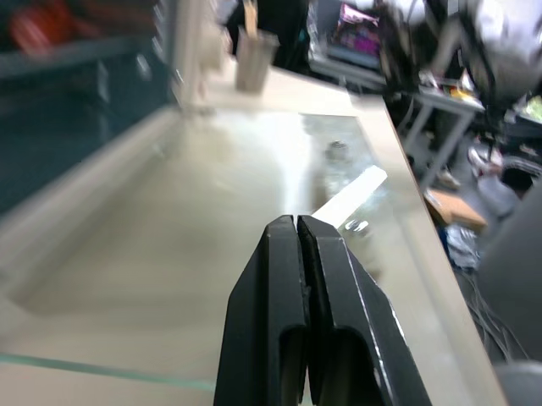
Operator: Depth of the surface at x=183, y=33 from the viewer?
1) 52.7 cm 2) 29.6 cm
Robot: 2) 29.6 cm
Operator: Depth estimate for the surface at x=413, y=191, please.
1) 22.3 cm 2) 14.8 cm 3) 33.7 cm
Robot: 3) 33.7 cm
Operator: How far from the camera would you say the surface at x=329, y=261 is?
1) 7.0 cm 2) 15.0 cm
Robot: 1) 7.0 cm
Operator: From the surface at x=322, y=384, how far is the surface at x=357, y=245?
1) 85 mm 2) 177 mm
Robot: 2) 177 mm
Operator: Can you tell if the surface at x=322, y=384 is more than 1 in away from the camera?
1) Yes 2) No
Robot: 1) Yes
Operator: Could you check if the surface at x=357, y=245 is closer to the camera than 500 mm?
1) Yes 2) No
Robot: 1) Yes
